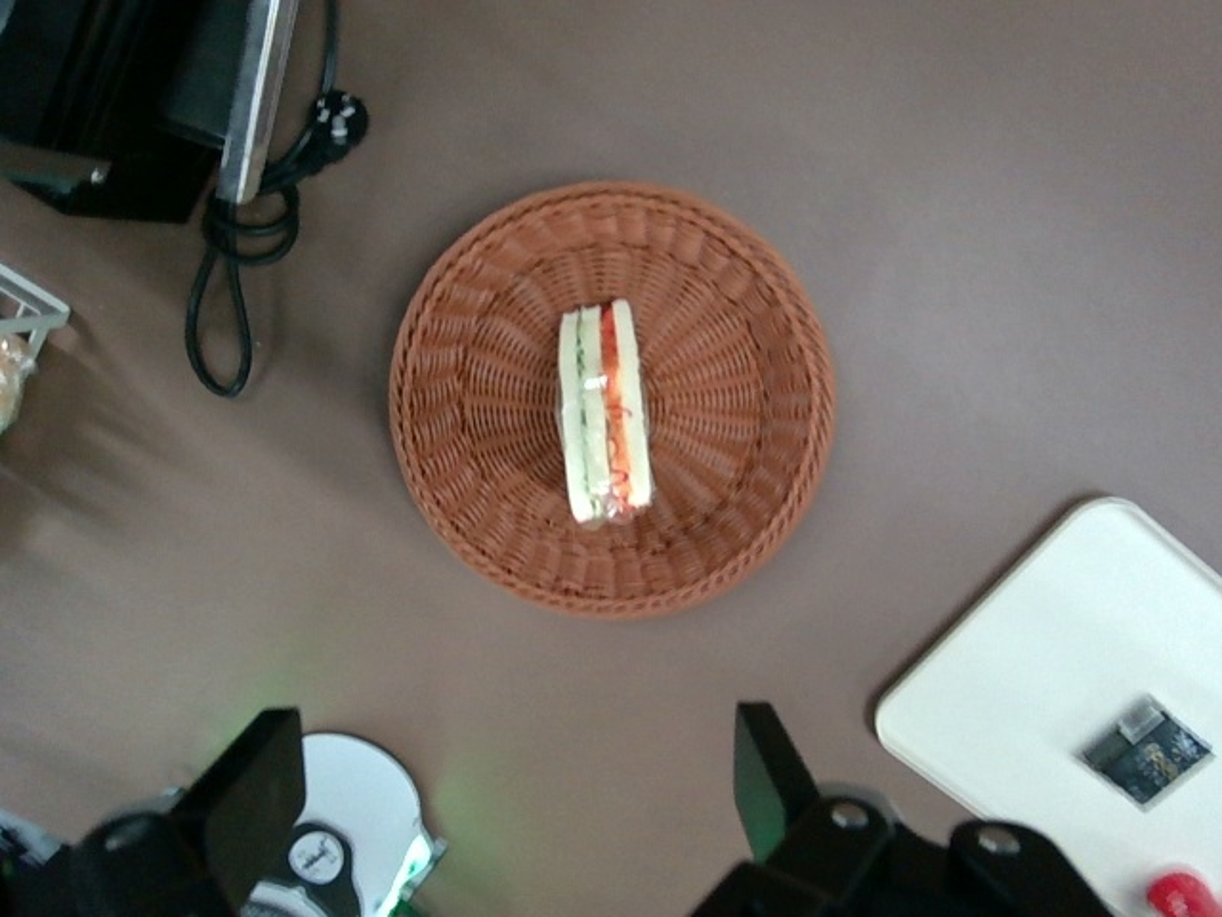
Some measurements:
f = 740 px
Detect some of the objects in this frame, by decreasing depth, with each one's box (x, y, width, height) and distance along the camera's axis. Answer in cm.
- white plastic tray: [876, 499, 346, 418], 57.0 cm
- brown wicker basket: [390, 183, 444, 436], 51.9 cm
- wrapped sandwich: [558, 298, 95, 229], 45.6 cm

